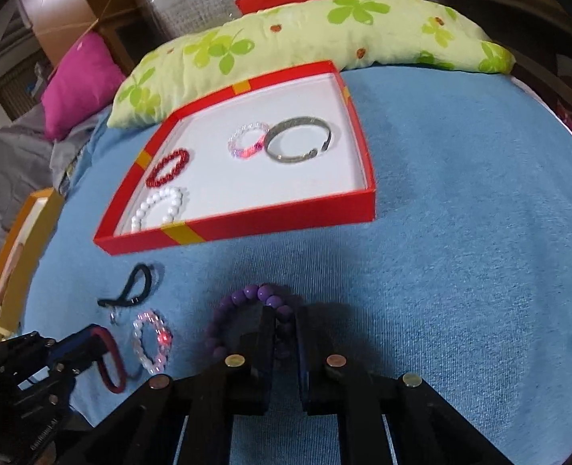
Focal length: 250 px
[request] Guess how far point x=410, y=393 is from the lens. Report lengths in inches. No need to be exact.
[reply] Around 2 in.
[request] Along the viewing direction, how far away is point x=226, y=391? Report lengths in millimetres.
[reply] It's roughly 64 mm from the lens.
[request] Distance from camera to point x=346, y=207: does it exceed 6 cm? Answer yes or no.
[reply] yes
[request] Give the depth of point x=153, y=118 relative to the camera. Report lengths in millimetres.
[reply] Its depth is about 411 mm.
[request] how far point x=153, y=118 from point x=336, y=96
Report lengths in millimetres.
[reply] Around 367 mm, point to point.
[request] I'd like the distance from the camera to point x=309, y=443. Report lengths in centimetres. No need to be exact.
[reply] 9 cm, roughly.
